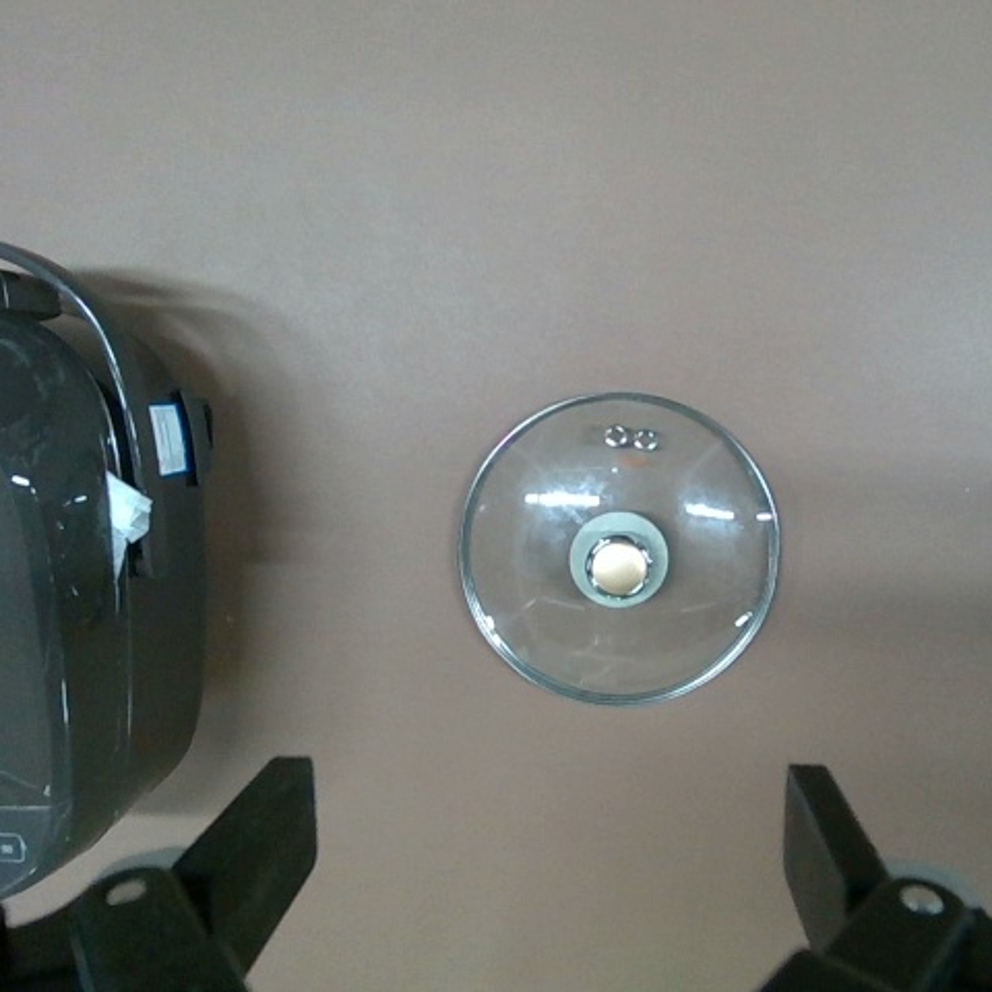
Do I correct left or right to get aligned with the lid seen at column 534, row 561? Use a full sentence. With respect to the fingers, the lid seen at column 534, row 561 is located on the left.
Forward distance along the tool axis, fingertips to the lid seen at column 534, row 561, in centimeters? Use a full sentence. The remaining forward travel before the fingers are even with the lid seen at column 534, row 561 is 44.4 cm.
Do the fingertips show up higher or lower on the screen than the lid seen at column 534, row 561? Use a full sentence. In the photo, the fingertips appear lower than the lid seen at column 534, row 561.
